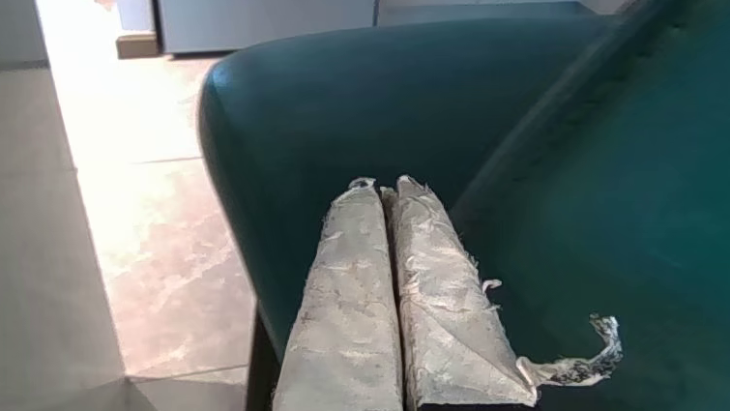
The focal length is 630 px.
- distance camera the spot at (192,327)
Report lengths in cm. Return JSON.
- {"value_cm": 103}
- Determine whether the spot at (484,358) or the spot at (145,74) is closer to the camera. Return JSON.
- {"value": "spot at (484,358)"}
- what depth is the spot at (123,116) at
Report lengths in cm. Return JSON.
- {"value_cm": 155}
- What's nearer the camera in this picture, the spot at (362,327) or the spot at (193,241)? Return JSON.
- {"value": "spot at (362,327)"}
